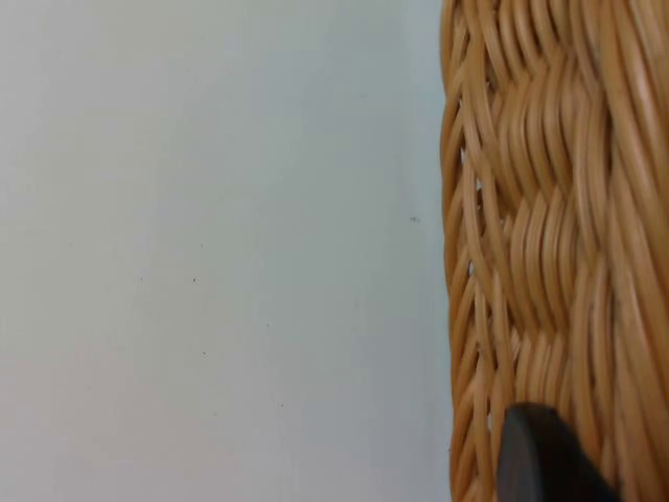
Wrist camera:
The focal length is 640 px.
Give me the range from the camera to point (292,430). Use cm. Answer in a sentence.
Its depth is about 28.7 centimetres.
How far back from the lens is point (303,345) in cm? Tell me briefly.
29.6 centimetres, roughly.
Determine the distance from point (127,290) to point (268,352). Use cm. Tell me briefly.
Somewhere around 6.7 centimetres.
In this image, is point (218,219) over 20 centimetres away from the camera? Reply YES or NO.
YES
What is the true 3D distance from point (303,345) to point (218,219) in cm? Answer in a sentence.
It comes to 6.9 centimetres.
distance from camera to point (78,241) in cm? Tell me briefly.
25.4 centimetres.
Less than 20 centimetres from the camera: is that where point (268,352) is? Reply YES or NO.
NO
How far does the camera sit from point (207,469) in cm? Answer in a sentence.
It's about 26.5 centimetres away.
